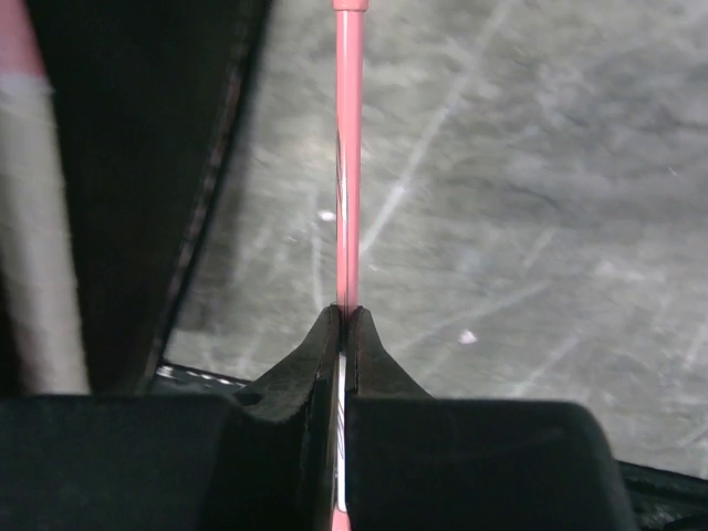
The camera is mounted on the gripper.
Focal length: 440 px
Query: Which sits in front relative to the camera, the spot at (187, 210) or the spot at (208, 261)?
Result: the spot at (187, 210)
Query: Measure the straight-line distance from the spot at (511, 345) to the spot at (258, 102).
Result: around 19 centimeters
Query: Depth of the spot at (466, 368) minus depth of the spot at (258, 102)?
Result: around 5 centimeters
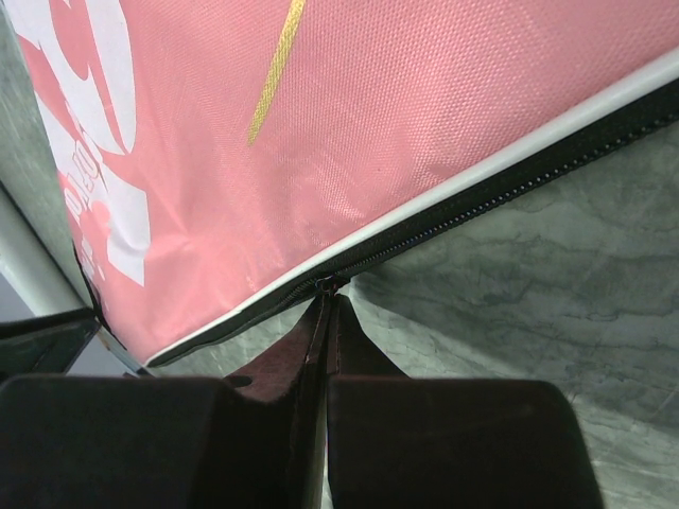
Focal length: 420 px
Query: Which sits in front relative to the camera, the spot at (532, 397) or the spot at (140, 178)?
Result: the spot at (532, 397)
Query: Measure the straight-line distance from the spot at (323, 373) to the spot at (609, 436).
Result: around 9 centimeters
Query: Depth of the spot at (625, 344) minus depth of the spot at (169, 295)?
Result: around -14 centimeters
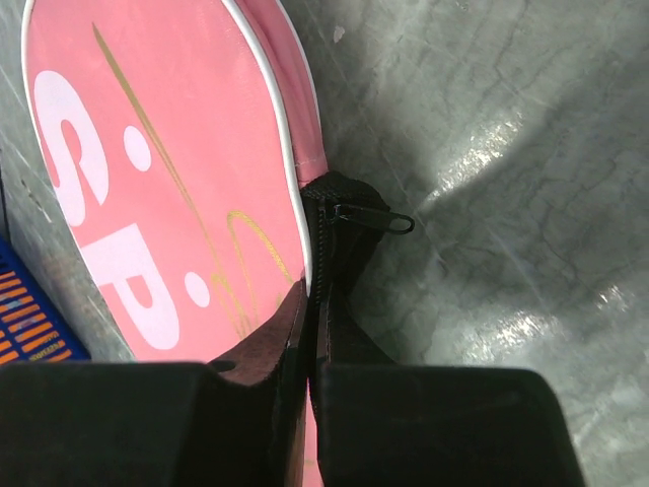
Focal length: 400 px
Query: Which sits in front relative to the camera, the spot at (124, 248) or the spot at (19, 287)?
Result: the spot at (124, 248)
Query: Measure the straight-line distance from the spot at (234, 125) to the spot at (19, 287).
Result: around 51 centimeters
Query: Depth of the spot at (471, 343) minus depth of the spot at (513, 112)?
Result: around 4 centimeters
